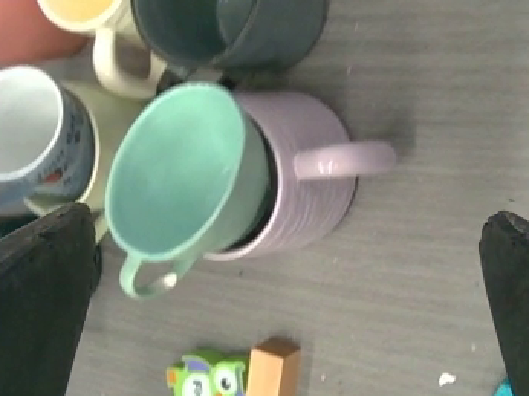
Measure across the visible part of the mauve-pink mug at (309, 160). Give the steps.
True size ≈ 8.9 cm
Opposite edges: (293, 249), (320, 103)
Apparent size = √((320 − 293)² + (249 − 103)²) = 148 px
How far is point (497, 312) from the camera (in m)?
0.138
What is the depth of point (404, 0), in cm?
39.9
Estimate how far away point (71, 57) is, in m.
0.525
